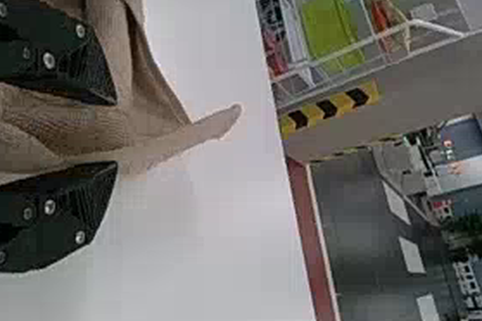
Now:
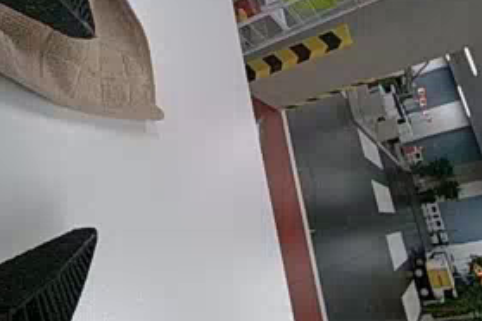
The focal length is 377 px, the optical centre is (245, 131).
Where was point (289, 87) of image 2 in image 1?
[315, 142]
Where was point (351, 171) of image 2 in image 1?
[378, 227]
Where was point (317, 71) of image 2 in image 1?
[343, 126]
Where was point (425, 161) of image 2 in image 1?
[455, 216]
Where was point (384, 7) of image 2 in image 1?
[412, 65]
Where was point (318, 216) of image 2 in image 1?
[344, 276]
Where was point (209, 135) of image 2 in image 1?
[249, 227]
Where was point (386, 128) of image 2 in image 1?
[412, 182]
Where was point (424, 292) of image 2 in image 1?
out of view
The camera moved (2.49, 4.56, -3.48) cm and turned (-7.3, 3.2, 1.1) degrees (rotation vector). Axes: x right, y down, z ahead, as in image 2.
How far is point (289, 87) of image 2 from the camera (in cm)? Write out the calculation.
In image 1: (315, 142)
Lens distortion: small
With the camera's turn undone = (315, 142) rotated by (7.3, -3.2, -1.1) degrees = (293, 93)
Disparity in y = 93 - 87 = 6 px, too small to triangulate
Estimated depth ≈ 269.2 cm
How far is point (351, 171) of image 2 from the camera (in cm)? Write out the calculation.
In image 1: (378, 227)
Lens distortion: small
With the camera's turn undone = (378, 227) rotated by (7.3, -3.2, -1.1) degrees = (353, 174)
Disparity in y = 174 - 171 = 3 px, too small to triangulate
Estimated depth ≈ 523.1 cm
